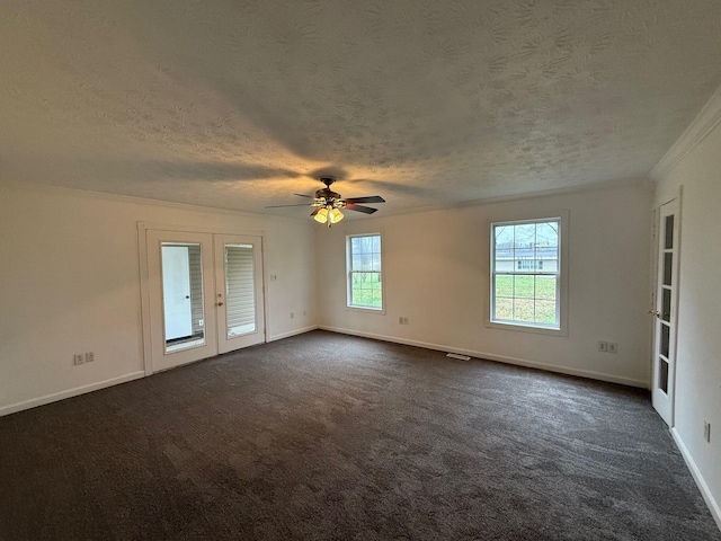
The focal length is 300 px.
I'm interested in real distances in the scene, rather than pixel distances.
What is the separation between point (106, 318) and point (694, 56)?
544 cm

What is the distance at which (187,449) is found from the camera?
2527 mm

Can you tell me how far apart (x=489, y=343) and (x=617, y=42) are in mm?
3983

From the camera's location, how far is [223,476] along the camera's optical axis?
7.22 ft

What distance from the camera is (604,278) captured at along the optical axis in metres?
3.69

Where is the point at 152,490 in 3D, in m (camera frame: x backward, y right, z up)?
(-2.06, -1.41, -1.49)

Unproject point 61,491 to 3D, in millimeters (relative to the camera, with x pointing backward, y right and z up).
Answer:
(-2062, -2026, -1499)

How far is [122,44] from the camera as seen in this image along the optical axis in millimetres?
1194

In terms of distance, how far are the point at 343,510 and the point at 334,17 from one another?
251cm

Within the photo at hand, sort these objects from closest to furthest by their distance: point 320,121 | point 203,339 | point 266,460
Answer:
point 320,121 → point 266,460 → point 203,339

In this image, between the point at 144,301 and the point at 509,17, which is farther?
the point at 144,301

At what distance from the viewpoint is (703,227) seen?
2.04 m

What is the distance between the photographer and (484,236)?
14.8 feet

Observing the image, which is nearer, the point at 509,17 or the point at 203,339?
the point at 509,17

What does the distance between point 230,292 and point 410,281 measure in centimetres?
305

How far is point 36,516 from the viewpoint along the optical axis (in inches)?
73.4

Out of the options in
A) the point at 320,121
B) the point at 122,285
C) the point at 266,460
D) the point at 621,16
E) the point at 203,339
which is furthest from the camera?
the point at 203,339

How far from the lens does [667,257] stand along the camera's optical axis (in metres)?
2.86

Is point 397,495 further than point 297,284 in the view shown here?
No

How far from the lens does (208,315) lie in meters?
4.78

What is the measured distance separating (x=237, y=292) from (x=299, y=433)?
3.09 m

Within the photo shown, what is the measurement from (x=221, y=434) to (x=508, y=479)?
93.0 inches

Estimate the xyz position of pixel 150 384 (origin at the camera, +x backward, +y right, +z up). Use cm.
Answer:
(-384, -265, -144)
